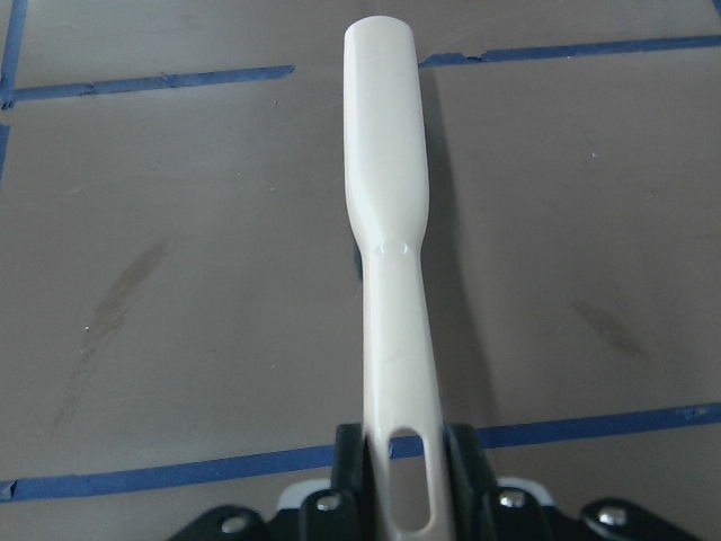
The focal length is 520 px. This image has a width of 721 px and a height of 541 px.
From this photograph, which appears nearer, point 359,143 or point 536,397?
point 359,143

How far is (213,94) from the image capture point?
334mm

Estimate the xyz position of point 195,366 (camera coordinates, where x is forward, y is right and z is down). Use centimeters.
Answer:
(27.5, -8.8, 5.0)

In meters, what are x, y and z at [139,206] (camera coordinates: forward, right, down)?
(0.306, -0.132, -0.038)

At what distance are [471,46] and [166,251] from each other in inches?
9.28

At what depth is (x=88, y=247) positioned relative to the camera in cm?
29.7

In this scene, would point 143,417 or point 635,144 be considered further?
point 635,144

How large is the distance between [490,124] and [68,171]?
0.259 metres

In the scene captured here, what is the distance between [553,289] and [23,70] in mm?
361

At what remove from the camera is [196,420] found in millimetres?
265

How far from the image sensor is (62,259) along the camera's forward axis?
29.4 centimetres

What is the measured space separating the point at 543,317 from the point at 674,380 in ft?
0.241

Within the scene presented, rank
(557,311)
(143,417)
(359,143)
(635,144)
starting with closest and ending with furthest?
(359,143) → (143,417) → (557,311) → (635,144)

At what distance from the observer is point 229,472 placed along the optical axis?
0.841 ft

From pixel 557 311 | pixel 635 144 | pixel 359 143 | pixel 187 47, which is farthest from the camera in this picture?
pixel 187 47

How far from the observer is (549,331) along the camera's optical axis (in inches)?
11.10

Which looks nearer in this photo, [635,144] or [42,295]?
[42,295]

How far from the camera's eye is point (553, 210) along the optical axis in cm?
30.7

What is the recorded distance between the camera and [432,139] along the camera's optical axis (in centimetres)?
32.2

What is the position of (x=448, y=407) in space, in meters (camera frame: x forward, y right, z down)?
(0.268, 0.044, 0.069)

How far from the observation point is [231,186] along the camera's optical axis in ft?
1.020

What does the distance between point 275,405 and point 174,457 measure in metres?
0.055

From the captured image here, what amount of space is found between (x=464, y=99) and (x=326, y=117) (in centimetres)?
8.9
